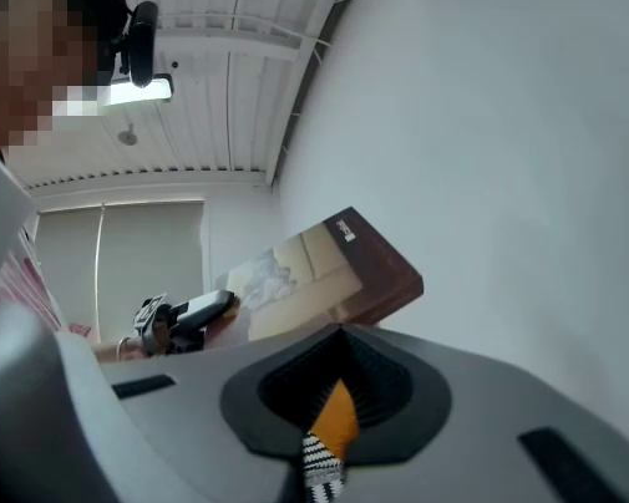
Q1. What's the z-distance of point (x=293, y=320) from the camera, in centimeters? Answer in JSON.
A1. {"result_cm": 17.1}

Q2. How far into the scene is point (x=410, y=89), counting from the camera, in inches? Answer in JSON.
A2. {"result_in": 15.6}

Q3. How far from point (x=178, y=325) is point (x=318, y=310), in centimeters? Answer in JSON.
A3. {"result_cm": 17.3}

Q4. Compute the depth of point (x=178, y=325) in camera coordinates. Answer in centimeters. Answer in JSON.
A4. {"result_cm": 20.1}

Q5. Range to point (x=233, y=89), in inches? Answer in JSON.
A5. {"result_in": 49.0}

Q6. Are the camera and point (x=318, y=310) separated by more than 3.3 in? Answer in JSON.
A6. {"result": true}

